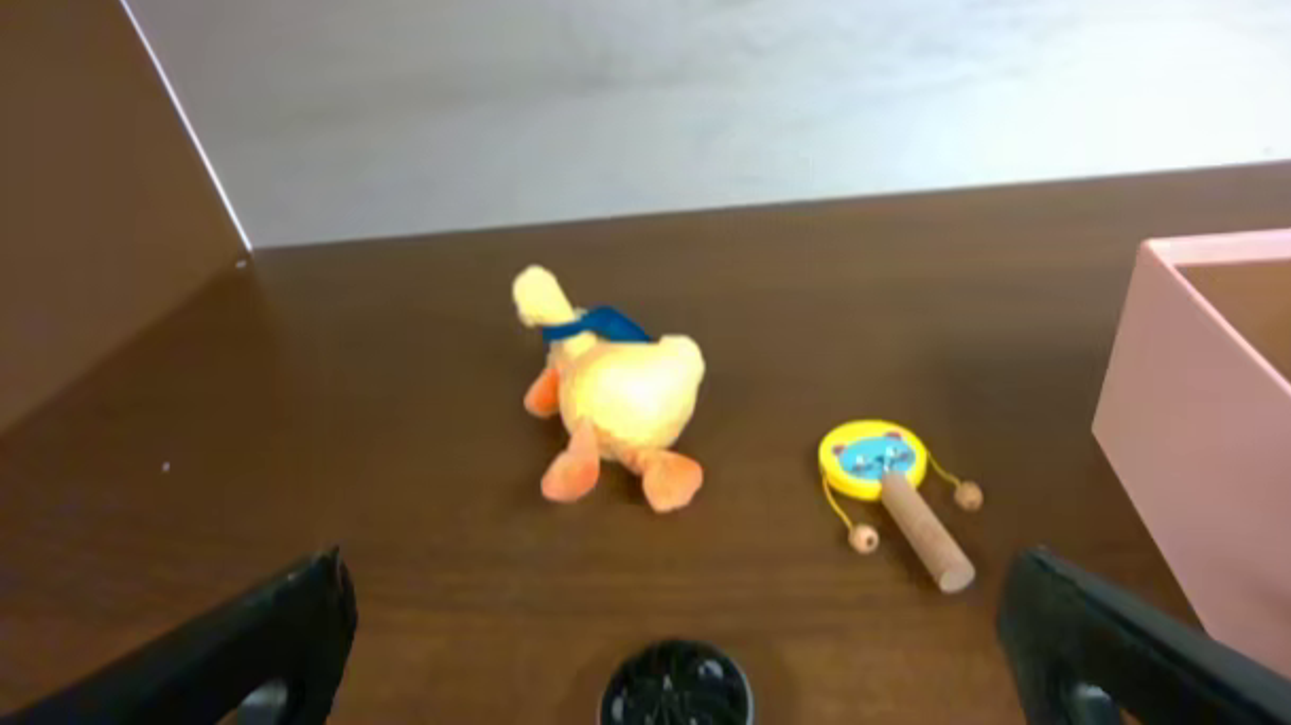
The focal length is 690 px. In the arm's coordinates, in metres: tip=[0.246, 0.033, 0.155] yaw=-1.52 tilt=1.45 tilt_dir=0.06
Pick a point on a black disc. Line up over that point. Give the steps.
Black disc: at (681, 685)
Where the gripper would land: below the image
Error right in the image ≈ -0.018 m
Error up in the image ≈ 0.070 m
Image right, in the arm's axes = (cos(yaw), sin(yaw)) = (cos(-1.52), sin(-1.52)) = (0.051, -0.999)
Image up, in the arm's axes = (-sin(yaw), cos(yaw)) = (0.999, 0.051)
Move = error right · image right + error up · image up = -0.018 · (0.051, -0.999) + 0.070 · (0.999, 0.051) = (0.069, 0.022) m
New position = tip + move = (0.246, 0.033) + (0.069, 0.022) = (0.315, 0.055) m
Length of the move = √(0.069² + 0.022²) = 0.072 m
Lined up to begin with (within 0.02 m)? 0.072 ≥ 0.02, so no
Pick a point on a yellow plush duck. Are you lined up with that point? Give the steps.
Yellow plush duck: at (620, 382)
Where the gripper would land: below the image
Error right in the image ≈ -0.044 m
Error up in the image ≈ 0.210 m
Image right, in the arm's axes = (cos(yaw), sin(yaw)) = (cos(-1.52), sin(-1.52)) = (0.051, -0.999)
Image up, in the arm's axes = (-sin(yaw), cos(yaw)) = (0.999, 0.051)
Move = error right · image right + error up · image up = -0.044 · (0.051, -0.999) + 0.210 · (0.999, 0.051) = (0.208, 0.055) m
New position = tip + move = (0.246, 0.033) + (0.208, 0.055) = (0.454, 0.088) m
Length of the move = √(0.208² + 0.055²) = 0.215 m
Lined up (within 0.02 m)? 0.215 ≥ 0.02, so no
